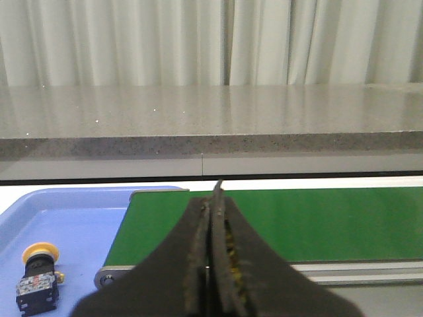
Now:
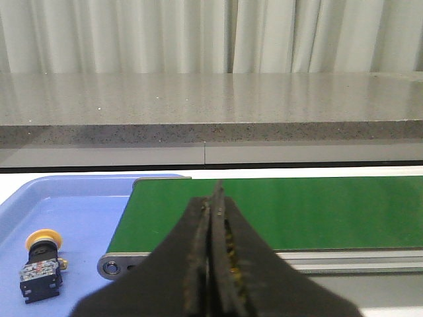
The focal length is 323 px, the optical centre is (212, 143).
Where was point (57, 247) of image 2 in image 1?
[53, 260]
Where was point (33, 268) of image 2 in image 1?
[29, 282]
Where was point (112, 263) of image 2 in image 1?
[109, 277]
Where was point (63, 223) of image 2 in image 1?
[60, 236]
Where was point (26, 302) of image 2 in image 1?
[23, 316]
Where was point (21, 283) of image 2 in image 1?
[17, 297]
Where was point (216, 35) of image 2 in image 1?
[213, 48]
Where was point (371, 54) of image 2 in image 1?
[366, 66]
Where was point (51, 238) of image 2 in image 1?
[47, 251]
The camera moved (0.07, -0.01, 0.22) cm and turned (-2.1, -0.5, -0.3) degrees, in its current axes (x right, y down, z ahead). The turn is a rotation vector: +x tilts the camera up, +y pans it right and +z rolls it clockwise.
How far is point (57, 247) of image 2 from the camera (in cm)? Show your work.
In image 1: (53, 260)
Lens distortion: small
Corrected for the turn = (53, 260) rotated by (2.1, 0.5, 0.3) degrees = (58, 246)
Disparity in x = 58 - 57 = 1 px, too small to triangulate
Depth ~ 39.0 cm
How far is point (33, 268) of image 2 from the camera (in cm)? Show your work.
In image 1: (29, 282)
Lens distortion: small
Corrected for the turn = (29, 282) rotated by (2.1, 0.5, 0.3) degrees = (35, 267)
Disparity in x = 35 - 33 = 2 px, too small to triangulate
Depth ~ 33.7 cm
